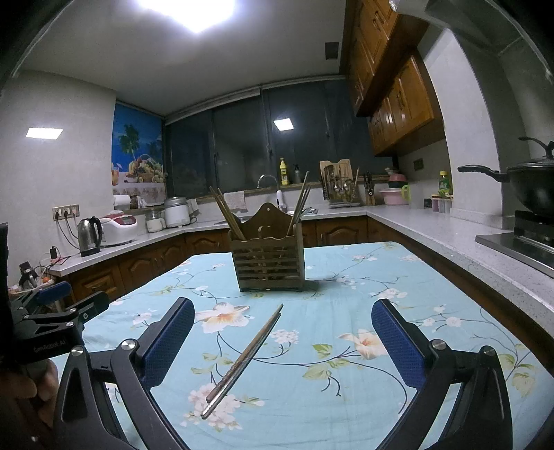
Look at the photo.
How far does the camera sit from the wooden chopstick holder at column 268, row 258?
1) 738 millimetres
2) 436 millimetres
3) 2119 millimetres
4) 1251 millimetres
2
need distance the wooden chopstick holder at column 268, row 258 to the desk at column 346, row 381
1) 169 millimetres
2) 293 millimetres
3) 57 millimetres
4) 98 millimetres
2
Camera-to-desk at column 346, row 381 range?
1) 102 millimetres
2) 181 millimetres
2
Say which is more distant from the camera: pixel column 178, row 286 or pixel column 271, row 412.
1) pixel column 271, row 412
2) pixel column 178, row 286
2
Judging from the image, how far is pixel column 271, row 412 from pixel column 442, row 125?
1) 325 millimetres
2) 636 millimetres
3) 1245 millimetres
3
